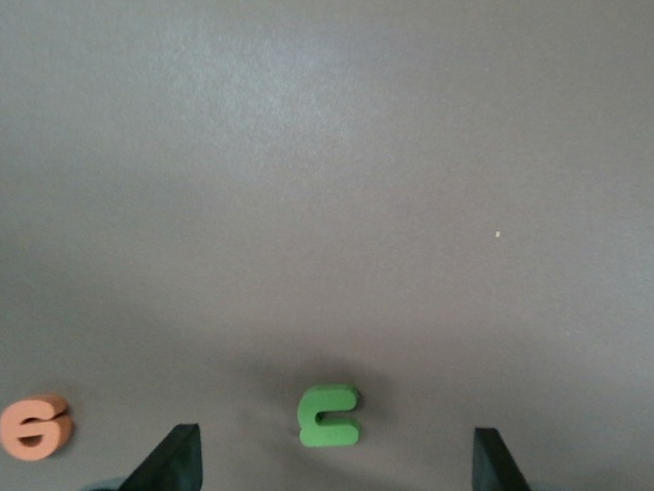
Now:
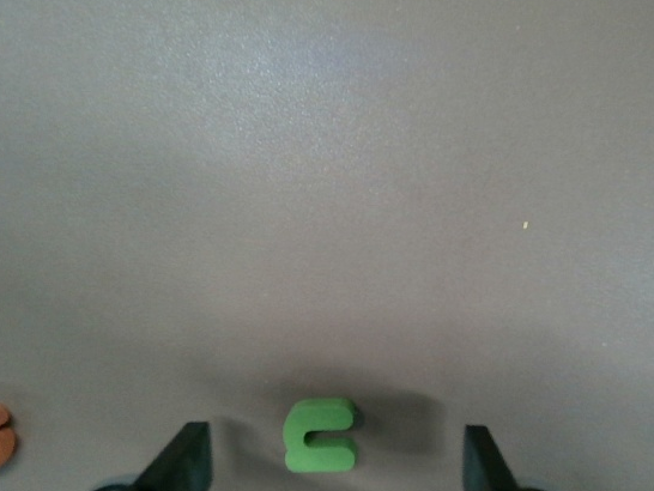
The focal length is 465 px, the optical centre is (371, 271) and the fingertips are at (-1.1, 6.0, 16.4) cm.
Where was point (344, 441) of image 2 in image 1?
[349, 420]
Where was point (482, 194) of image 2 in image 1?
[461, 209]
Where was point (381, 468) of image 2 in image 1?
[381, 442]
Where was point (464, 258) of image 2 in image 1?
[446, 263]
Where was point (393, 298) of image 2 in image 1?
[388, 299]
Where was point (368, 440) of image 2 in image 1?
[369, 418]
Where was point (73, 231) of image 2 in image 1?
[115, 248]
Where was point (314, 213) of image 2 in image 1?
[319, 229]
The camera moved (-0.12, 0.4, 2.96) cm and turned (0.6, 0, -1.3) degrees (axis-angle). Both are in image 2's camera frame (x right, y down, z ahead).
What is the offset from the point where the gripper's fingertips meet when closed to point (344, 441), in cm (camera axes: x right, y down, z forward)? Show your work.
In image 1: (349, 420)
Lens distortion: small
Corrected for the turn = (349, 420) rotated by (-0.6, 0, 1.3) degrees = (345, 425)
Disparity in y = 425 − 441 = -16 px
Pixels from centre = 425 − 271 = 154 px
Depth = (focal length × move down − pixels from centre × move ahead) / disparity = (465 × 0.4 − 154 × 2.96) / (-16) = (186 − 455.84) / (-16) = -269.84 / (-16) = 16.9 cm
Right of the camera = (x − centre x) × depth / focal length = (344 − 371) × 16.9 / 465 = -1.0 cm
Down from the camera = (y − centre y) × depth / focal length = (441 − 271) × 16.9 / 465 = 6.2 cm
From the fingertips = (right, down, depth) − fingertips = (-1.0, 6.2, 16.9) − (-1.1, 6.0, 16.4) = (0.1, 0.2, 0.5) cm
Between the fingers? yes
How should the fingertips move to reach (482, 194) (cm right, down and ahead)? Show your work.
In image 1: (461, 209)
Lens distortion: small
Corrected for the turn = (461, 209) rotated by (-0.6, 0, 1.3) degrees = (462, 216)
Disparity in y = 216 − 194 = 22 px
Pixels from centre = 216 − 271 = -55 px
Depth = (focal length × move down − pixels from centre × move ahead) / disparity = (465 × 0.4 − (-55) × 2.96) / 22 = (186 − (-162.8)) / 22 = 348.8 / 22 = 15.9 cm
Right of the camera = (x − centre x) × depth / focal length = (482 − 371) × 15.9 / 465 = 3.8 cm
Down from the camera = (y − centre y) × depth / focal length = (194 − 271) × 15.9 / 465 = -2.6 cm
From the fingertips = (right, down, depth) − fingertips = (3.8, -2.6, 15.9) − (-1.1, 6.0, 16.4) = (4.9, -8.6, -0.5) cm
Between the fingers? no
